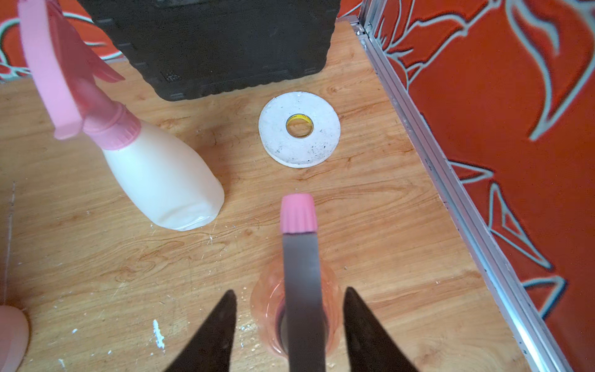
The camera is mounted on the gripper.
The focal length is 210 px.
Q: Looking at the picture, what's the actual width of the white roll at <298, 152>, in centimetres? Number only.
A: 12.0
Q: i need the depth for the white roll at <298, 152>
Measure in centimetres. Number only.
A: 29.6
